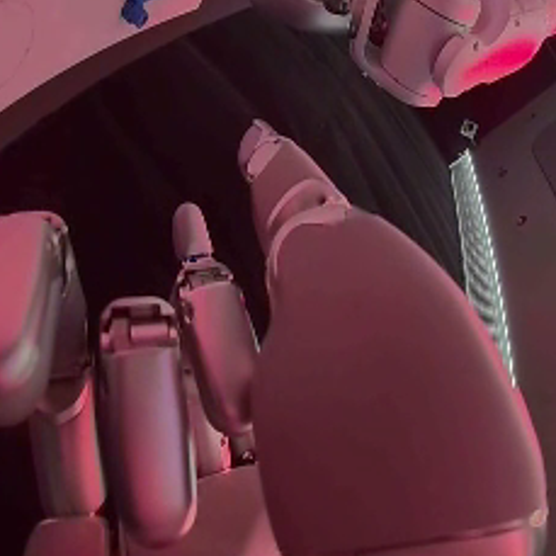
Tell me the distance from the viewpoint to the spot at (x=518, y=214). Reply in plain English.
I'd estimate 1.87 meters.

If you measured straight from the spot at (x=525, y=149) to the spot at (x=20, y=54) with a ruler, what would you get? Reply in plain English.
Around 2.90 meters, point to point.

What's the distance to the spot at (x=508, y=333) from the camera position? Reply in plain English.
About 1.56 meters.

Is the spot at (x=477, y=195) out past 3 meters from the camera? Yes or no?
No

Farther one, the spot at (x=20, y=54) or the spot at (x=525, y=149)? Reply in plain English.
I think the spot at (x=525, y=149).

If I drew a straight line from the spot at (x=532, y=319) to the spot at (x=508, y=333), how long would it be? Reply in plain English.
It's about 0.15 meters.

